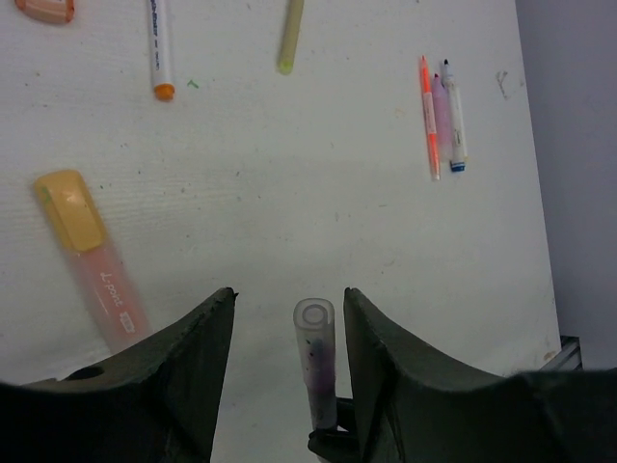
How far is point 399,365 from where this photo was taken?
0.078m

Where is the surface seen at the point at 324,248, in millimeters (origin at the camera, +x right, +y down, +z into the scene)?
(9, 12, 327)

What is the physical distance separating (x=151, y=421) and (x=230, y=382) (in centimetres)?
21.4

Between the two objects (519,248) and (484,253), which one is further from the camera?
(519,248)

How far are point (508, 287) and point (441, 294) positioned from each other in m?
0.164

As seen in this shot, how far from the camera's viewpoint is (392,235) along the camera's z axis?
1.256 feet

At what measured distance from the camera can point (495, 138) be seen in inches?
21.13

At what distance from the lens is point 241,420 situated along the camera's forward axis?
26.8 centimetres

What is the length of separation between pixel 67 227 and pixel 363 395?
7.06 inches

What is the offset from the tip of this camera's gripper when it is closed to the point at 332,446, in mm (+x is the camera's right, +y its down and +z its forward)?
(16, 64, 7)

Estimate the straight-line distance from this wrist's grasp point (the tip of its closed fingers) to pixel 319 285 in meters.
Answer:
0.174

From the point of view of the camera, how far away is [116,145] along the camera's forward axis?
0.758ft

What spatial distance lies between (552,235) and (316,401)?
66.1 cm

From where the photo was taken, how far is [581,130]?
610 millimetres

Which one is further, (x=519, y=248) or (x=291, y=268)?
(x=519, y=248)

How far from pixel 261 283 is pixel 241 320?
0.104 ft

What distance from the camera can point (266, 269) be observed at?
0.953ft

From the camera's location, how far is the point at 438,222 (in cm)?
43.5

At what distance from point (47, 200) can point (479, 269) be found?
18.08 inches

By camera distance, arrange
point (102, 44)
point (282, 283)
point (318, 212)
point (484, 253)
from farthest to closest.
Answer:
point (484, 253) > point (318, 212) > point (282, 283) > point (102, 44)

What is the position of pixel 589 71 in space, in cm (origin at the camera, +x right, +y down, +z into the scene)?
(44.1, -26.0, 59.6)

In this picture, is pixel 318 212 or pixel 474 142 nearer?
pixel 318 212

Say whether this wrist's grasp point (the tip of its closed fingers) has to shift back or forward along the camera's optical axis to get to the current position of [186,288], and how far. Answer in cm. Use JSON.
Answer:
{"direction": "forward", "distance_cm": 10.3}

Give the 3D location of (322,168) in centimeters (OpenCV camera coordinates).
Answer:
(0.7, -5.8, 33.3)

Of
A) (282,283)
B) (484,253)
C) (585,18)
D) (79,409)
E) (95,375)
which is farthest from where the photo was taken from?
(585,18)

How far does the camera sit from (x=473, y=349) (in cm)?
46.2

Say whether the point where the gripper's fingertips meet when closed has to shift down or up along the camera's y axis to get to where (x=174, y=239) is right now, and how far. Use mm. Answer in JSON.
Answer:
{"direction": "up", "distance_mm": 21}
